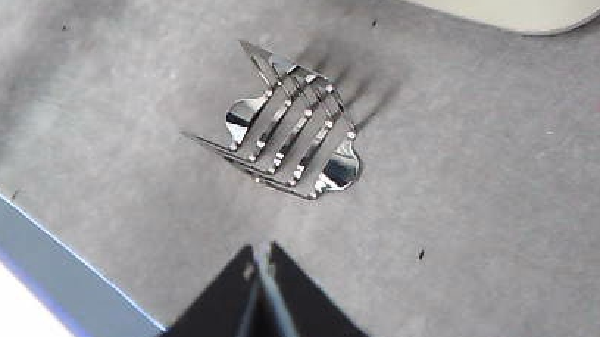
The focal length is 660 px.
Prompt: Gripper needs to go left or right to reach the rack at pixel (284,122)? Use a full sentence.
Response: Horizontally, the rack at pixel (284,122) is offset from the gripper to the right.

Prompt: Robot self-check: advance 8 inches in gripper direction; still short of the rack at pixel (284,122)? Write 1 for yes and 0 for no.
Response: 1

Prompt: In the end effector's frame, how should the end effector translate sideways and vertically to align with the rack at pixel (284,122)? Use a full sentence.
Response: To line the gripper up with the rack at pixel (284,122) in its own frame, it should move 0.6 inches right and 3.5 inches down.

